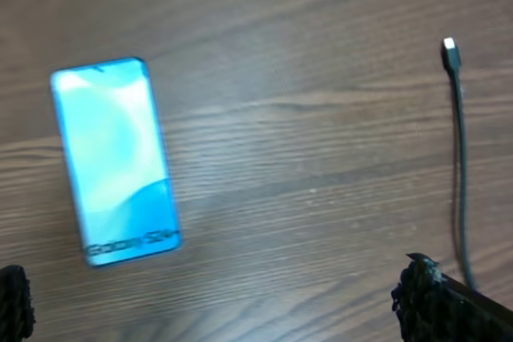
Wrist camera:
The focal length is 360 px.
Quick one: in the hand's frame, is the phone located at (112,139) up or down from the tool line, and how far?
Down 4.0 cm.
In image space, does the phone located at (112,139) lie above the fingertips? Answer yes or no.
Yes.
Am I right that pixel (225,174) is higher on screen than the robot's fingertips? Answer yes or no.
Yes.
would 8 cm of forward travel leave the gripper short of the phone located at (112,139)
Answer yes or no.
Yes.
